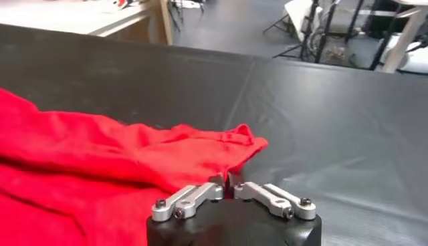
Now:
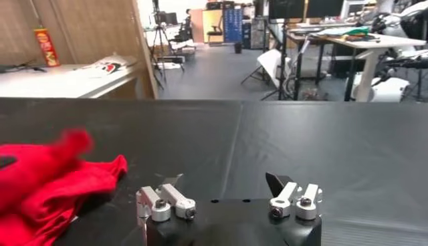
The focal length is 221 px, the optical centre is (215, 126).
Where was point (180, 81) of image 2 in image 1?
[198, 23]
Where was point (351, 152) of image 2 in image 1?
[357, 127]
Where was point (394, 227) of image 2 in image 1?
[376, 208]
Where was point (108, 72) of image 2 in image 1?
[120, 7]
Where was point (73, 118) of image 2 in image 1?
[80, 57]
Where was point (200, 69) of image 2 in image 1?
[221, 11]
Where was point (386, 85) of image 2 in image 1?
[424, 53]
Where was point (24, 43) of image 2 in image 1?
out of view
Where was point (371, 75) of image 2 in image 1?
[410, 38]
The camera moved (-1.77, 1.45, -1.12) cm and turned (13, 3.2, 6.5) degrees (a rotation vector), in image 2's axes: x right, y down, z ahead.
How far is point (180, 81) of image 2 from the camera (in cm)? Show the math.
Same point in image 1: (198, 23)
Lens distortion: small
Corrected for the turn = (198, 23) rotated by (-13, -3.2, -6.5) degrees = (179, 82)
Shift in x = 179 − 180 = -1 px, too small to triangulate
Depth by eye ≈ 378.5 cm
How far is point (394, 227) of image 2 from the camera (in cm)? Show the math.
Same point in image 1: (376, 208)
Lens distortion: small
Corrected for the turn = (376, 208) rotated by (-13, -3.2, -6.5) degrees = (385, 246)
Shift in y = 246 − 227 = 19 px
Pixels from centre = 246 − 126 = 120 px
Depth = (focal length × move down − pixels from centre × move ahead) / shift = (221 × 1.45 − 120 × (-1.12)) / 19 = (320.45 − (-134.4)) / 19 = 454.85 / 19 = 23.9 cm
